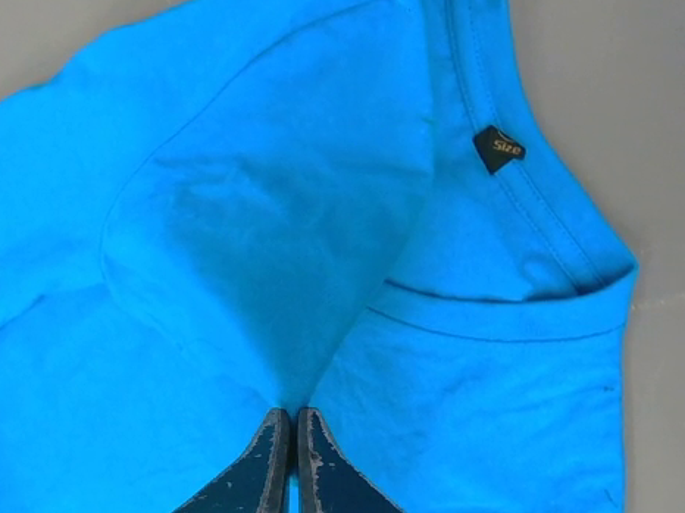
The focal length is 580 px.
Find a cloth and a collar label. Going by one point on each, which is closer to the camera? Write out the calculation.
Cloth: pixel (282, 249), depth ≈ 20.1 cm
Collar label: pixel (500, 147), depth ≈ 22.9 cm
Depths: 20.1 < 22.9
Closer: cloth
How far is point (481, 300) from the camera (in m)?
0.25
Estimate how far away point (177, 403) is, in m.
0.31
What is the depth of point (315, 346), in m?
0.18
